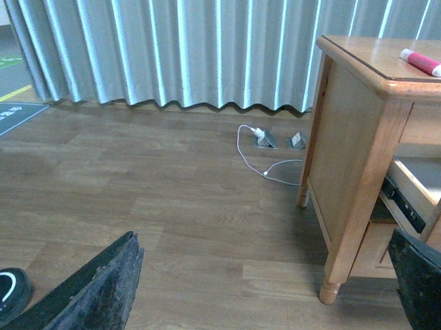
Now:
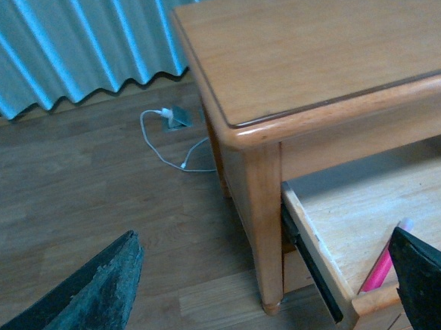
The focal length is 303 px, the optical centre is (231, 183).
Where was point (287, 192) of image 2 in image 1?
[396, 162]
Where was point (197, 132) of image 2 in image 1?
[281, 154]
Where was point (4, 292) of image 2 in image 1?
[99, 217]
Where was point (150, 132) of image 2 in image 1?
[240, 143]
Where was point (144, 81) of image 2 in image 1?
[243, 107]
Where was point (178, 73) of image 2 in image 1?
[275, 108]
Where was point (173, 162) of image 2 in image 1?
[257, 169]
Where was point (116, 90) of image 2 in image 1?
[219, 106]
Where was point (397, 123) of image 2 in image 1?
out of view
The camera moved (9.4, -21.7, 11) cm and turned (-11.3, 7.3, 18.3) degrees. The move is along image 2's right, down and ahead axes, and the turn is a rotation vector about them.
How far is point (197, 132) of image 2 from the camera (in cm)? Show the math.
In image 1: (281, 154)
Lens distortion: small
Corrected for the turn = (281, 154) rotated by (11.3, -7.3, -18.3) degrees = (222, 85)
Parallax in y = 85 − 132 = -47 px
Pixels from centre = 85 − 183 = -98 px
Depth = (focal length × move down − pixels from centre × move ahead) ÷ parallax = (303 × (-21.7) − (-98) × 11) ÷ (-47) = (-6575.1 − (-1078)) ÷ (-47) = -5497.1 ÷ (-47) = 117.0 cm
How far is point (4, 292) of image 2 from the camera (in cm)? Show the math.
In image 1: (99, 217)
Lens distortion: small
Corrected for the turn = (99, 217) rotated by (11.3, -7.3, -18.3) degrees = (62, 206)
Parallax in y = 206 − 292 = -86 px
Pixels from centre = 206 − 183 = 23 px
Depth = (focal length × move down − pixels from centre × move ahead) ÷ parallax = (303 × (-21.7) − 23 × 11) ÷ (-86) = (-6575.1 − 253) ÷ (-86) = -6828.1 ÷ (-86) = 79.4 cm
